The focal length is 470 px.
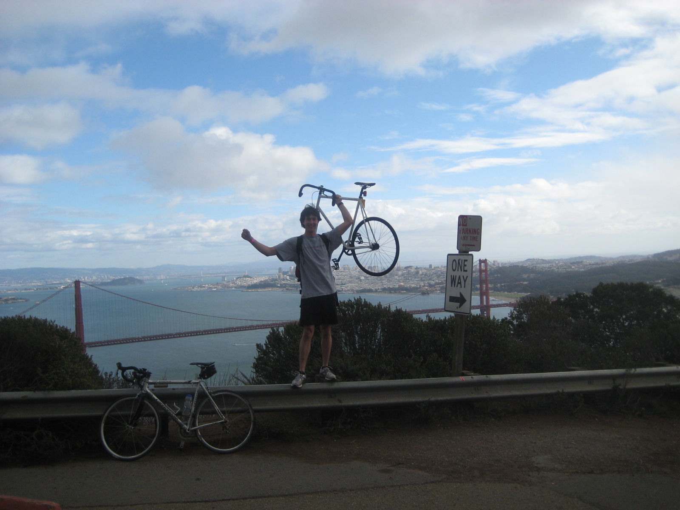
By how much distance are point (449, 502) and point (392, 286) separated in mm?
8565

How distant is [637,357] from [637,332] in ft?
3.47

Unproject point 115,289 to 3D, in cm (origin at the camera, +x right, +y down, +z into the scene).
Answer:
(-1704, 263, 3600)

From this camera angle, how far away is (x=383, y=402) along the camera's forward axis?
4.82 metres

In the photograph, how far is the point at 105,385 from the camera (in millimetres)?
6109

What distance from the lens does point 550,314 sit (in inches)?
403

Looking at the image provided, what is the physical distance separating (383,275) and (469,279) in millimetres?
1466

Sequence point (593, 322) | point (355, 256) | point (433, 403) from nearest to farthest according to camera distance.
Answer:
point (433, 403) < point (355, 256) < point (593, 322)

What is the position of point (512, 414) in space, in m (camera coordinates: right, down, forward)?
(1.99, 1.84, 5.47)

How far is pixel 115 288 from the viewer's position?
36969mm

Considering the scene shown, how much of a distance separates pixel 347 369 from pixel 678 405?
3952 mm

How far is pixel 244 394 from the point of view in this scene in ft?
15.1

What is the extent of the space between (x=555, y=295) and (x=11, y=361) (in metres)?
16.8

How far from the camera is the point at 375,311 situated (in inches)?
263

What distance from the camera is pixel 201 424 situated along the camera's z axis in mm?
4477

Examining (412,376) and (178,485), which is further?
(412,376)

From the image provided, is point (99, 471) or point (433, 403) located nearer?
point (99, 471)

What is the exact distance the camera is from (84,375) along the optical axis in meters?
4.98

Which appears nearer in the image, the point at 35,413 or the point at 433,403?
the point at 35,413

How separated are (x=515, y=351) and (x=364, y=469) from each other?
144 inches

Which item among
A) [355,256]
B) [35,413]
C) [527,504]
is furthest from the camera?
[355,256]

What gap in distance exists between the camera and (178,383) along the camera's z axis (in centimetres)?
458

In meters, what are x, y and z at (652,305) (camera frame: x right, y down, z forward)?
(6.86, 1.12, 10.43)
